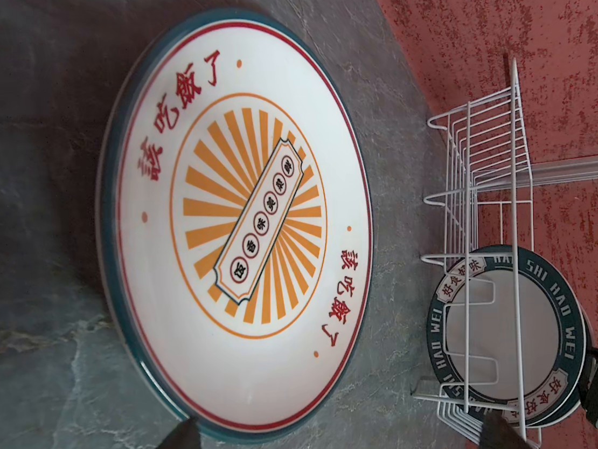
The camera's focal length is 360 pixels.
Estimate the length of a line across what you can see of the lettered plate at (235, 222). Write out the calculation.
True span ~ 17.9 cm
Edges: (234, 10), (234, 440)
Apparent span = 440 - 10 = 430 px
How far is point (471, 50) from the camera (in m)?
0.471
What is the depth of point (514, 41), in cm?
45.1
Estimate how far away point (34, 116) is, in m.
0.119
